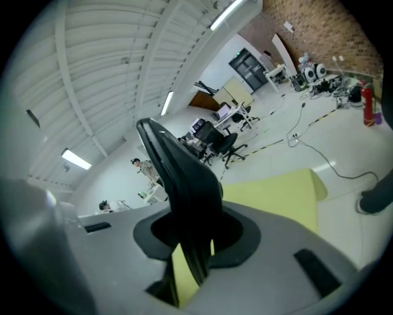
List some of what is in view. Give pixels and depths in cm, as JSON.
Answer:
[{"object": "calculator", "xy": [177, 184], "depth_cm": 7.1}]

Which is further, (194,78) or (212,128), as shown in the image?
(194,78)

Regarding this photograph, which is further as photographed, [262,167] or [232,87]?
[232,87]

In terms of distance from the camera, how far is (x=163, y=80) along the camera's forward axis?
237.0cm

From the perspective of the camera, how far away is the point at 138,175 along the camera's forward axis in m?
2.918

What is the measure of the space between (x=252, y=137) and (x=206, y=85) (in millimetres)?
5921

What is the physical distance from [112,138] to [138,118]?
109.2 centimetres

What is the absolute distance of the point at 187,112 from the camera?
16.834 ft

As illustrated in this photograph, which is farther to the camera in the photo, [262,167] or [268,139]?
[268,139]

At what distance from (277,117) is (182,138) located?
2.446 meters

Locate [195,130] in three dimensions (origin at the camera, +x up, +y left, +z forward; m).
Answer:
(0.532, 0.031, 2.007)

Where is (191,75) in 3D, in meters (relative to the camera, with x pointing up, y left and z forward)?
(3.067, 0.245, 2.978)

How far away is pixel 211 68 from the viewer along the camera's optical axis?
4827 mm

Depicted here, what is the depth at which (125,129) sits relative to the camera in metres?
2.796

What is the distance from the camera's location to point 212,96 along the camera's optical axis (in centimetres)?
541.5

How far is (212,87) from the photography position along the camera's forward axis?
18.982ft

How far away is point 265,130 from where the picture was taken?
1.714 meters

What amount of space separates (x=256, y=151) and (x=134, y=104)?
3.353 m
